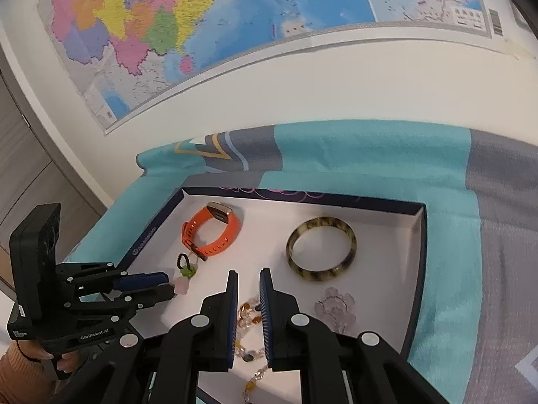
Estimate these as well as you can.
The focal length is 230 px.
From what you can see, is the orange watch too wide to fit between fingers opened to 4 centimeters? yes
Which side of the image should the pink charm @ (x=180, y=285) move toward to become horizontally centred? right
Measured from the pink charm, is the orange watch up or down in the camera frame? up
